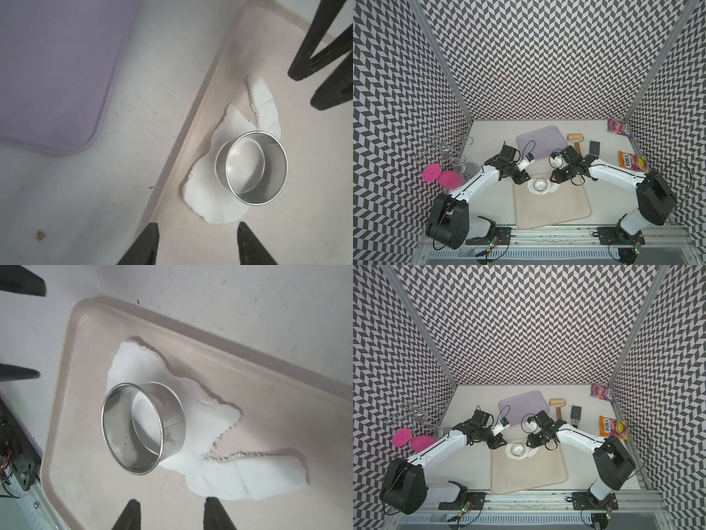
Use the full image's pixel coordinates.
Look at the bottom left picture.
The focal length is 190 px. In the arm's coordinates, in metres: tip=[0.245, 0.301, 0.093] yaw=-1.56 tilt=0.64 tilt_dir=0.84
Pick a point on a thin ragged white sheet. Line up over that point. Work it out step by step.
Thin ragged white sheet: pixel (243, 478)
Where the gripper would land: (204, 454)
Offset right in the image: about 0.030 m
Offset up in the image: about -0.011 m
Image right, in the arm's axes = (cos(yaw), sin(yaw)) = (cos(-1.56), sin(-1.56)) = (0.011, -1.000)
Image up, in the arm's axes = (-sin(yaw), cos(yaw)) = (1.000, 0.011)
Move = offset right * image right + offset up * image up = 0.030 * (0.011, -1.000) + (-0.011) * (1.000, 0.011) = (-0.011, -0.030) m
Target = tip + move = (0.245, 0.301) + (-0.011, -0.030) = (0.234, 0.271) m
Distance to move = sqrt((-0.011)^2 + (-0.030)^2) = 0.032 m
Lined up already (within 0.02 m)? 0.032 >= 0.02, so no
